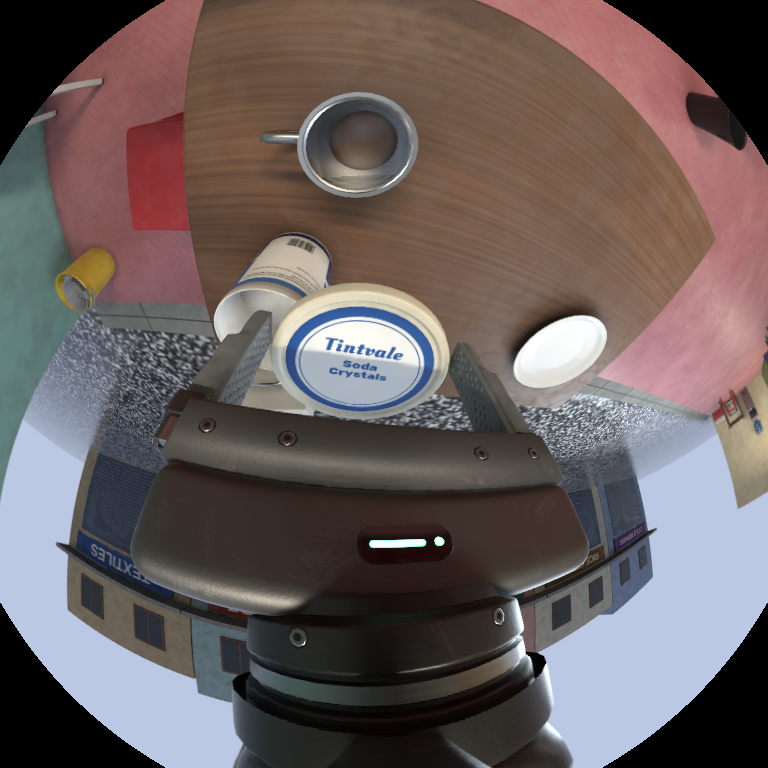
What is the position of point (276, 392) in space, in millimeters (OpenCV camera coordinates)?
(-145, 11, 340)

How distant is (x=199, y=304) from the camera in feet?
3.785

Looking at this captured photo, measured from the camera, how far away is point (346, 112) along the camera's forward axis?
141mm

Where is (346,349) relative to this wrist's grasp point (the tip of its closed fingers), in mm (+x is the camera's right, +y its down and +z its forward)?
(-11, 6, -2)

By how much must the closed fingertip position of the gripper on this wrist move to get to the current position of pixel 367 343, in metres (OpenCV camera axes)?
(0.001, 0.003, -0.005)

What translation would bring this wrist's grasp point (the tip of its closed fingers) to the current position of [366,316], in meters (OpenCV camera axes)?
(0.002, -0.009, -0.019)

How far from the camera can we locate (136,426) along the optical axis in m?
2.562

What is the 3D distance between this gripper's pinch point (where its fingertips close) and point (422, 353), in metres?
0.034

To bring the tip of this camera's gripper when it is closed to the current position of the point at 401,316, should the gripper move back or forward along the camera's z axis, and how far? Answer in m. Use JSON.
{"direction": "back", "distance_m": 0.018}

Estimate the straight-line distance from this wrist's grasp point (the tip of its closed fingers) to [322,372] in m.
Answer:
0.035

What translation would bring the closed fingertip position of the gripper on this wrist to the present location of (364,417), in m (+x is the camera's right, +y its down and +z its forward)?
(-0.004, 0.051, 0.050)

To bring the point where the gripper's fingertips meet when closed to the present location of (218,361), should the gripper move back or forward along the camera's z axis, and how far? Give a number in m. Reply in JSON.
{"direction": "back", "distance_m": 0.060}

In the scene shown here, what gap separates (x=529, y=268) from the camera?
0.291 metres

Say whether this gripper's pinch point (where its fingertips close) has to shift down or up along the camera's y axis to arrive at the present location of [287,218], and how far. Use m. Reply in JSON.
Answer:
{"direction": "up", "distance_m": 0.157}

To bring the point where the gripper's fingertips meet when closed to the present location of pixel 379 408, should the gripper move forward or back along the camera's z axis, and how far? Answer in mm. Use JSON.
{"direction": "forward", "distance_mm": 43}

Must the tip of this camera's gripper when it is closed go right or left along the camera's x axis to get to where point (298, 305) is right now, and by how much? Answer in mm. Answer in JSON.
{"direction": "left", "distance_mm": 32}

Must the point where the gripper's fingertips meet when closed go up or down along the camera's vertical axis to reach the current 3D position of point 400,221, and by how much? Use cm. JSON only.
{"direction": "up", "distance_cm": 15.1}

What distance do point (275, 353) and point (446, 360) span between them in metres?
0.101

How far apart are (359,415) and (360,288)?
104 mm
